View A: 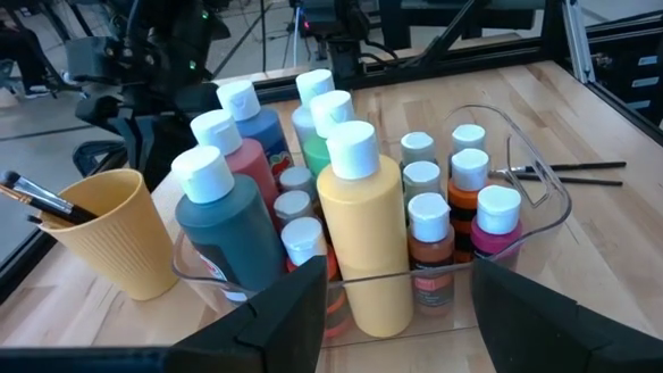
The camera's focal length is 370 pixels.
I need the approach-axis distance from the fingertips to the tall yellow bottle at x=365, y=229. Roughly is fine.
10 cm

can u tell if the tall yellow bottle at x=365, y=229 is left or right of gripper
left

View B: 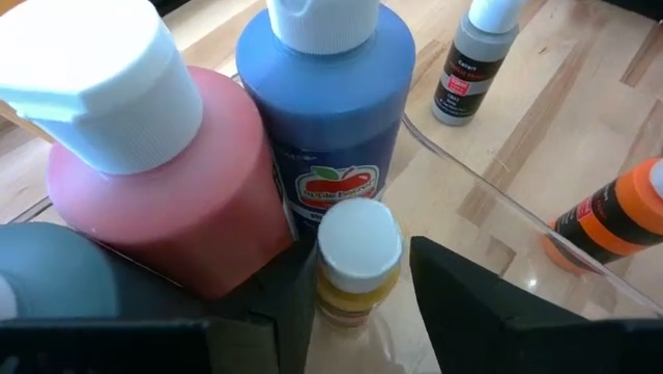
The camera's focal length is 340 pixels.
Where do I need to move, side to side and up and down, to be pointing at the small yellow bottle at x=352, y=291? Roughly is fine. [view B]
0 cm left, 1 cm down

